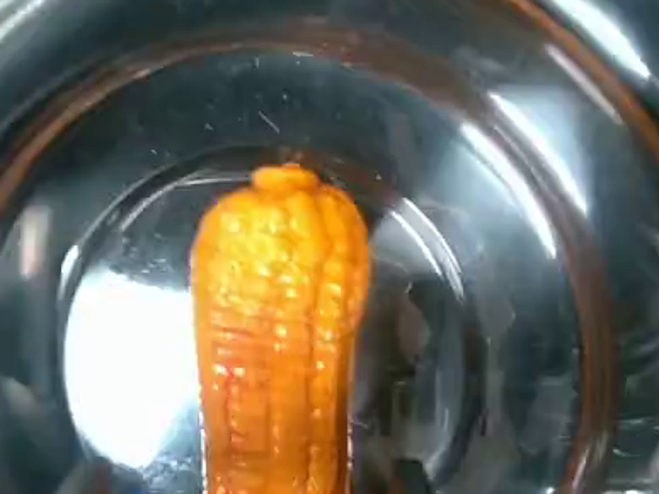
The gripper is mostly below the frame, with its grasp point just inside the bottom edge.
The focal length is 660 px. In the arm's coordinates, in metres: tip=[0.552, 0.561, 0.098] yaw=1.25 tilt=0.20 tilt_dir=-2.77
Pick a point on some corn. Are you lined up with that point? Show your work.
Corn: pixel (278, 399)
Spot straight below the gripper: (252, 479)
Gap right in the picture: about 0.007 m
Gap up in the picture: about 0.020 m
Picture right, in the arm's axes = (cos(yaw), sin(yaw)) = (cos(1.25), sin(1.25)) = (0.315, 0.949)
Picture up, in the arm's axes = (-sin(yaw), cos(yaw)) = (-0.949, 0.315)
Move = gap right * picture right + gap up * picture up = 0.007 * (0.315, 0.949) + 0.020 * (-0.949, 0.315) = (-0.017, 0.013) m
New position = tip + move = (0.552, 0.561) + (-0.017, 0.013) = (0.535, 0.574) m
Distance to move = sqrt((-0.017)^2 + 0.013^2) = 0.021 m
Lined up (within 0.02 m)? 0.021 >= 0.02, so no
